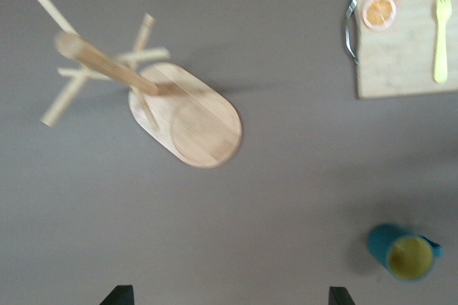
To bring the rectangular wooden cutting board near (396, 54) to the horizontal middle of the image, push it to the left.
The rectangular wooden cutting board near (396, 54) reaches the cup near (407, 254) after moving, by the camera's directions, 3 cm right, 36 cm down and 2 cm forward.
